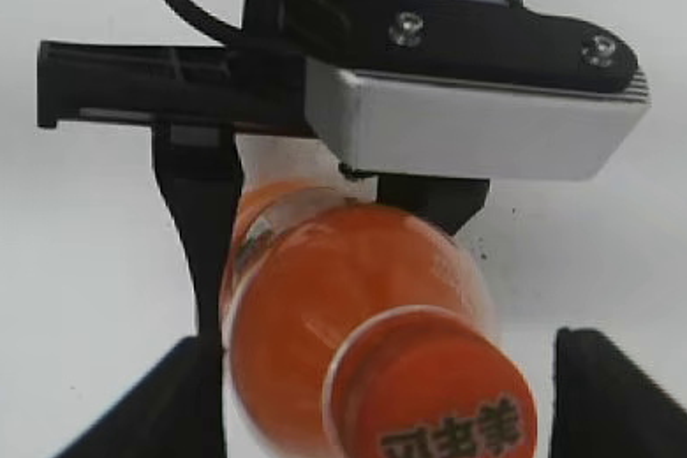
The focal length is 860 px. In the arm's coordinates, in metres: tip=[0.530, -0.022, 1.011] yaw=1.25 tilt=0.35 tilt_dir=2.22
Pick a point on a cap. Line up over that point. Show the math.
Cap: at (435, 434)
Where the gripper would land: (311, 266)
Error right in the image ≈ 0.014 m
Error up in the image ≈ -0.019 m
Image right, in the arm's axes = (cos(yaw), sin(yaw)) = (cos(1.25), sin(1.25)) = (0.315, 0.949)
Image up, in the arm's axes = (-sin(yaw), cos(yaw)) = (-0.949, 0.315)
Move = error right × image right + error up × image up = 0.014 × (0.315, 0.949) + (-0.019) × (-0.949, 0.315) = (0.022, 0.007) m
New position = tip + move = (0.530, -0.022) + (0.022, 0.007) = (0.552, -0.015) m
Length of the move = √(0.022² + 0.007²) = 0.023 m
Already lined up (within 0.02 m)? 0.023 ≥ 0.02, so no
